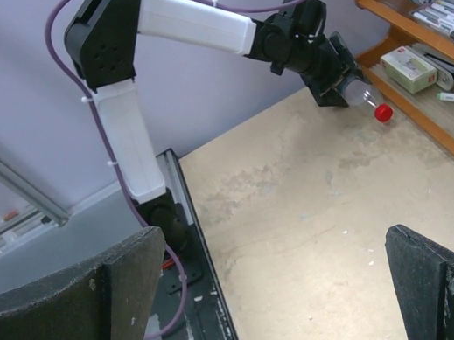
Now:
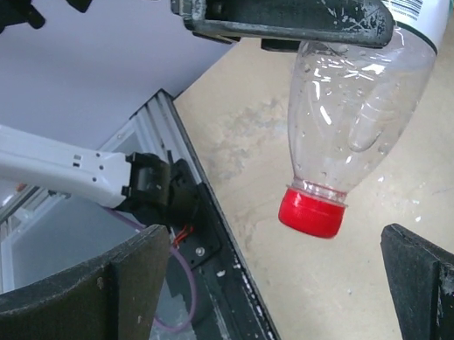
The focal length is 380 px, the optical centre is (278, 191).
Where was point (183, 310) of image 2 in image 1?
[156, 328]
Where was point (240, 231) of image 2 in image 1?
[222, 264]
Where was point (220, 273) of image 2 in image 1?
[198, 298]
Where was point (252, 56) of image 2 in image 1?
[253, 134]
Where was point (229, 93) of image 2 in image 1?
[229, 158]
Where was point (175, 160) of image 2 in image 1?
[175, 202]
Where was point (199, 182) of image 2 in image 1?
[190, 223]
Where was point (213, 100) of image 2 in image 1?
[214, 161]
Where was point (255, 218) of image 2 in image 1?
[237, 255]
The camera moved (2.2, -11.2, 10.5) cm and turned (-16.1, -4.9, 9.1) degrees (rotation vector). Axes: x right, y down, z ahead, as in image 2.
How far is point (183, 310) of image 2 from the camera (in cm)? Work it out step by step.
Same point in image 1: (156, 328)
Lens distortion: small
Without the rotation = (156, 328) rotated by (16.1, 4.9, -9.1) degrees = (210, 228)
Parallax in y = 228 − 310 = -82 px
Pixels from centre = 228 − 191 = 37 px
Depth = (focal length × move down − pixels from centre × move ahead) / parallax = (380 × (-11.2) − 37 × 10.5) / (-82) = (-4256 − 388.5) / (-82) = -4644.5 / (-82) = 56.6 cm
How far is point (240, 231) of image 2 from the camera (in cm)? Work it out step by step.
Same point in image 1: (222, 264)
Lens distortion: small
Without the rotation = (222, 264) rotated by (16.1, 4.9, -9.1) degrees = (259, 162)
Parallax in y = 162 − 231 = -69 px
Pixels from centre = 162 − 191 = -29 px
Depth = (focal length × move down − pixels from centre × move ahead) / parallax = (380 × (-11.2) − (-29) × 10.5) / (-69) = (-4256 − (-304.5)) / (-69) = -3951.5 / (-69) = 57.3 cm
